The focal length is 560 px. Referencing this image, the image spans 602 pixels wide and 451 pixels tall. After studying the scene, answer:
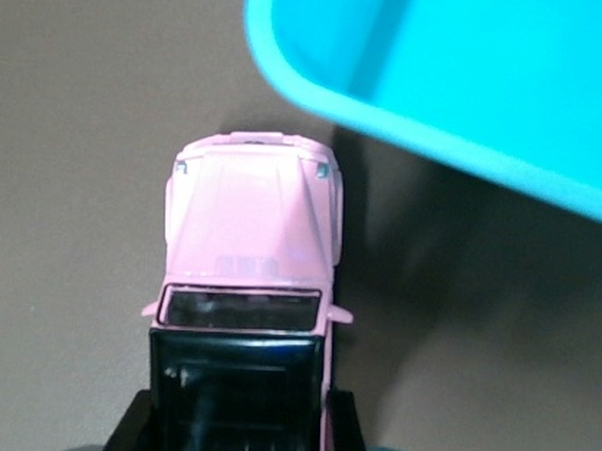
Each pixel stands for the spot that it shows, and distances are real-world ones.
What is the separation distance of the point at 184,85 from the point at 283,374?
0.341 feet

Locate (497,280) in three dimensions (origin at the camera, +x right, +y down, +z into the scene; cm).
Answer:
(6.4, 1.8, 18.3)

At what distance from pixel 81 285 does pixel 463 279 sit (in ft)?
0.435

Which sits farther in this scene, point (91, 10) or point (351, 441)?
point (91, 10)

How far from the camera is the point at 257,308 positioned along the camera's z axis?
0.458ft

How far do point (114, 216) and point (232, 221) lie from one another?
0.205 feet

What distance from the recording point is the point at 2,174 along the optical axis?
0.643ft

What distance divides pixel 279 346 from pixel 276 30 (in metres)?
0.073

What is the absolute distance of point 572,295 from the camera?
0.181m

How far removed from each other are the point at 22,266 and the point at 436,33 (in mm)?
164

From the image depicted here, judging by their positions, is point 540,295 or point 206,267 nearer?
point 206,267

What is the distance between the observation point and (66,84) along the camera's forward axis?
0.626 feet

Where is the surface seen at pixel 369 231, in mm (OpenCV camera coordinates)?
(23, 2, 186)

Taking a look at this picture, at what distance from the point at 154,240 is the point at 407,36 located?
108 millimetres

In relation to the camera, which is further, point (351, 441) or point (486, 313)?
point (486, 313)

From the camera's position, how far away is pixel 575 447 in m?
0.185

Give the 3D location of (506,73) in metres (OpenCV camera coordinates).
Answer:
(0.064, -0.048, 0.175)

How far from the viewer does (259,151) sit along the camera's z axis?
15.6cm

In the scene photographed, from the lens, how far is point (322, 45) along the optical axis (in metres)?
0.148

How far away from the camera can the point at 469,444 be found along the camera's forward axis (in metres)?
0.189

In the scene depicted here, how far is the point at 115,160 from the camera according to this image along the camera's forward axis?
191 millimetres
